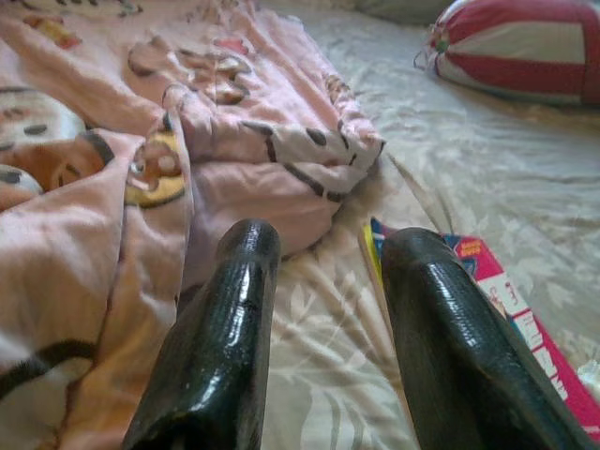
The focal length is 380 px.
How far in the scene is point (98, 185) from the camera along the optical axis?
20.7 cm

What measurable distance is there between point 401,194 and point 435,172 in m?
0.092

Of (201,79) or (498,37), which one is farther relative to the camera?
(498,37)

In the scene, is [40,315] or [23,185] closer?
[40,315]

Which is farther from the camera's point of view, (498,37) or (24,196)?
(498,37)

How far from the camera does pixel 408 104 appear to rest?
2.288 feet

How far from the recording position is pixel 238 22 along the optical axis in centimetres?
75.2

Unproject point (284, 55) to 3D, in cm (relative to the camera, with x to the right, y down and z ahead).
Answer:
(-3.6, -30.4, 67.0)

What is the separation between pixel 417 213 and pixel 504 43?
555 millimetres

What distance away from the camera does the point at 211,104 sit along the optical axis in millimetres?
490

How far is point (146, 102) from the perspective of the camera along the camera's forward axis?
1.270ft

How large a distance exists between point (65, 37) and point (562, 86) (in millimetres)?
945

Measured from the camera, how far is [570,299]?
37.0 centimetres

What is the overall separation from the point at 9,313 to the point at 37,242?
3.3 cm

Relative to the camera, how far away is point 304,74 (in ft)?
2.045

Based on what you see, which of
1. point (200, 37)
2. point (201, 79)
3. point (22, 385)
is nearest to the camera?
point (22, 385)

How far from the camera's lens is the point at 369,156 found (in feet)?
1.403

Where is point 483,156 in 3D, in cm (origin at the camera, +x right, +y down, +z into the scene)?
(28.2, -11.1, 59.4)

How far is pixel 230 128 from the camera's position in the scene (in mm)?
307

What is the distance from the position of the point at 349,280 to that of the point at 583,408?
0.188 metres

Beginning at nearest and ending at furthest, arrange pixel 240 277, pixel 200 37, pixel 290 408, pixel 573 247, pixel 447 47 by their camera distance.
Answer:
1. pixel 240 277
2. pixel 290 408
3. pixel 573 247
4. pixel 200 37
5. pixel 447 47

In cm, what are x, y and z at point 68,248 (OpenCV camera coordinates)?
(-10.9, 1.1, 17.3)

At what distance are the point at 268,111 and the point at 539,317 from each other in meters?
0.387
